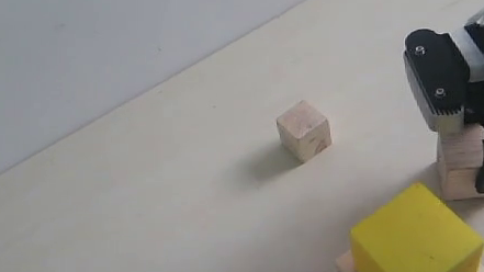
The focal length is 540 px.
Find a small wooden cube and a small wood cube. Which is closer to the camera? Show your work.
Small wooden cube: at (302, 127), depth ~ 53.4 cm
Small wood cube: at (461, 150), depth ~ 45.8 cm
Depths: 45.8 < 53.4
Closer: small wood cube
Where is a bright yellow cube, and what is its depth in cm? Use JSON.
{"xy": [417, 253], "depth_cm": 32.9}
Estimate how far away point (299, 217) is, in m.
0.52
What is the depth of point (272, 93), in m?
0.62
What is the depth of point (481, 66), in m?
0.39
